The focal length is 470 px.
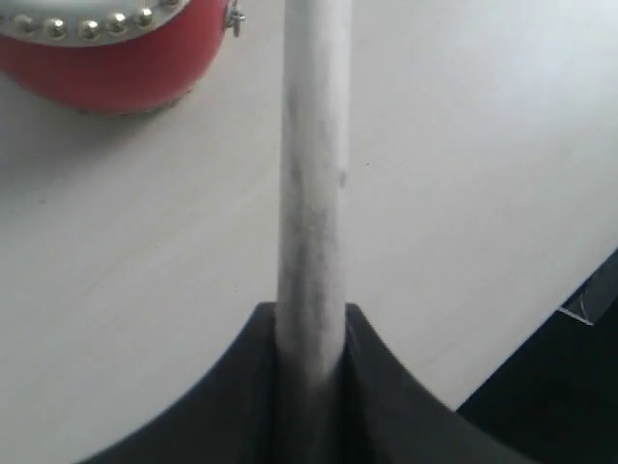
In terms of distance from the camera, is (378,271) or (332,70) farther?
(378,271)

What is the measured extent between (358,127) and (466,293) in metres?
0.129

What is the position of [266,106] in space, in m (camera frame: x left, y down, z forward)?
(0.026, -0.066, 0.305)

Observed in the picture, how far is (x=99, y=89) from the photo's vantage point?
0.741 feet

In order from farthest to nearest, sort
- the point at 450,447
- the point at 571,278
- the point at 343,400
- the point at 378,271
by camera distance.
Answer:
1. the point at 571,278
2. the point at 378,271
3. the point at 343,400
4. the point at 450,447

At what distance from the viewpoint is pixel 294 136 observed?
0.092m

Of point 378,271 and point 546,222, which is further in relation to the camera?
point 546,222

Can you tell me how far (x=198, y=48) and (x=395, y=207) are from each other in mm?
155

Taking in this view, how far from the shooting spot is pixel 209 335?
0.276m

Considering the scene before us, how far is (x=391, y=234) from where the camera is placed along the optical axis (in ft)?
1.004

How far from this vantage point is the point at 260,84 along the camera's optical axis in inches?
12.05

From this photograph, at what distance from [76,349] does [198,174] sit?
118 mm

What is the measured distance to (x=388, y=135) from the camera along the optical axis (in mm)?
317

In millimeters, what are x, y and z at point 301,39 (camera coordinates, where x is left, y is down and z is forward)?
(1, -34, 94)

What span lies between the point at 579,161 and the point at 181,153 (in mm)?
274

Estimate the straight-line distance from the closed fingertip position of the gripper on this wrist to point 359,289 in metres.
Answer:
0.180

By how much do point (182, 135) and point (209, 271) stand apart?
8.4 centimetres

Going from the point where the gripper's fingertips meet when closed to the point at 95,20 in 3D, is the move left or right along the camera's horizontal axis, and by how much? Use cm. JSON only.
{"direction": "left", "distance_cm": 8.5}

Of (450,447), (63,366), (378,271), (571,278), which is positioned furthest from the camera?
(571,278)

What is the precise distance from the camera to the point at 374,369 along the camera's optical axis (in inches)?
3.31

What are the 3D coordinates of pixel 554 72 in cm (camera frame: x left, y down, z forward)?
(-18.0, -10.0, 34.8)

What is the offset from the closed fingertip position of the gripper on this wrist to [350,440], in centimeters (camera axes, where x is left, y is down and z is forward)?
(-0.6, 0.9, -3.5)

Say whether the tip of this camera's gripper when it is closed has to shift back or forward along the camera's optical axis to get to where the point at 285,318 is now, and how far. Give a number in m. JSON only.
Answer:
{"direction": "back", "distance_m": 0.029}

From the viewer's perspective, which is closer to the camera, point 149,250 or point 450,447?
point 450,447

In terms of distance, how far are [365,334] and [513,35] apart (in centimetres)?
32.3

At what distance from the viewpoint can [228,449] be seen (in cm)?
6.0

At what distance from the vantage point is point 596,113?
349 mm
